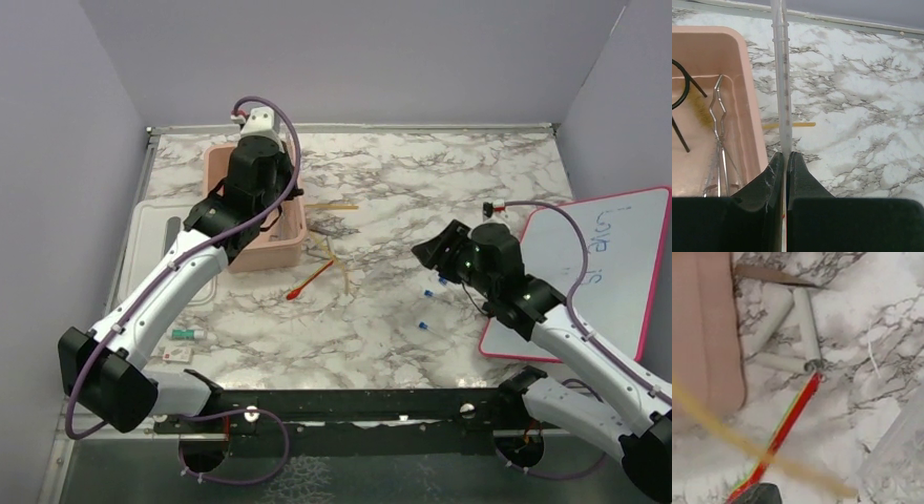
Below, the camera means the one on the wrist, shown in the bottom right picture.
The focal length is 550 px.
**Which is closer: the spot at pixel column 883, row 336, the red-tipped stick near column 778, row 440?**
The spot at pixel column 883, row 336 is closest.

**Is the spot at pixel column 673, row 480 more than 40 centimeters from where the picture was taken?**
Yes.

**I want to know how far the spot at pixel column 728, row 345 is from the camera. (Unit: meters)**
That's 0.448 meters.

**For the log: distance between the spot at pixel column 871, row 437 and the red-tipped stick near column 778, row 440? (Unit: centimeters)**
9.0 centimeters

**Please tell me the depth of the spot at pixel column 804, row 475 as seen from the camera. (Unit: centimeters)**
It's about 39.6 centimeters away.

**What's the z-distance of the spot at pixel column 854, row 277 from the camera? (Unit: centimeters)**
Maybe 37.6 centimeters.

